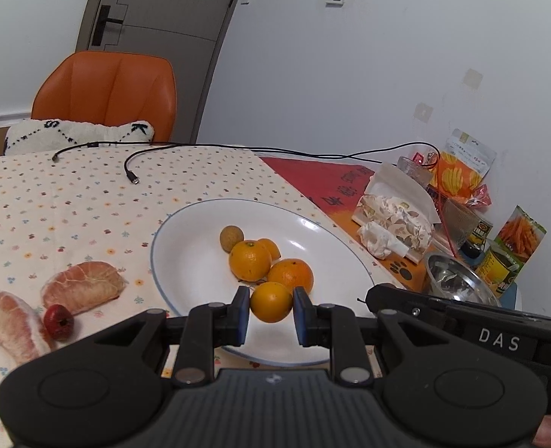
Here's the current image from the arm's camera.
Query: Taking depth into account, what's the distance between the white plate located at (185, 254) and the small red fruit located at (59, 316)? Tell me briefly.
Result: Approximately 5.1 inches.
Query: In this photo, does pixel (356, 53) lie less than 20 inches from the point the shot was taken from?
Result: no
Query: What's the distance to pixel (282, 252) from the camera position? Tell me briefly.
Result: About 12.3 inches from the camera.
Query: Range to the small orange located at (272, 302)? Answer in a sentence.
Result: It's 5.5 inches away.
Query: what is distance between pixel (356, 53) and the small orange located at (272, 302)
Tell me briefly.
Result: 40.9 inches or so.
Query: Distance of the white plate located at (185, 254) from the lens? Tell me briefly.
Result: About 9.8 inches.
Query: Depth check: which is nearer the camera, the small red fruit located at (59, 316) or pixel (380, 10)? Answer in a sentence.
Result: The small red fruit located at (59, 316) is closest.
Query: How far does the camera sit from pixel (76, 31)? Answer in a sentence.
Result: It's roughly 36.6 inches from the lens.
